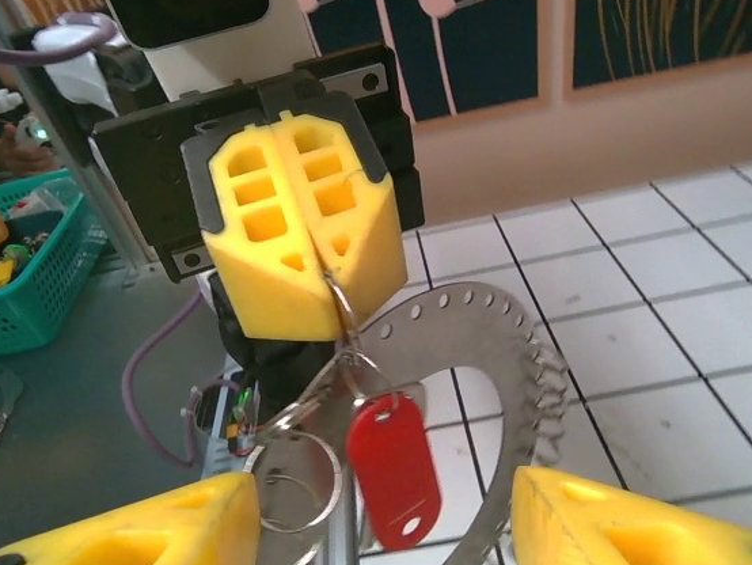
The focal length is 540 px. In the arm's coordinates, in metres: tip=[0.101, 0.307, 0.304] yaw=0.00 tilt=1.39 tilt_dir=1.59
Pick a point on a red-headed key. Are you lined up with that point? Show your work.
Red-headed key: at (395, 467)
Where the gripper would land if lowered straight down: below the image
Gap right in the image ≈ -0.001 m
Gap up in the image ≈ 0.023 m
Image right, in the arm's axes = (cos(yaw), sin(yaw)) = (cos(0.00), sin(0.00)) = (1.000, 0.000)
Image up, in the arm's axes = (-sin(yaw), cos(yaw)) = (0.000, 1.000)
Move = gap right · image right + gap up · image up = -0.001 · (1.000, 0.000) + 0.023 · (0.000, 1.000) = (-0.001, 0.023) m
New position = tip + move = (0.101, 0.307) + (-0.001, 0.023) = (0.100, 0.330) m
Length of the move = √((-0.001)² + 0.023²) = 0.023 m
Lined up (within 0.02 m)? 0.023 ≥ 0.02, so no
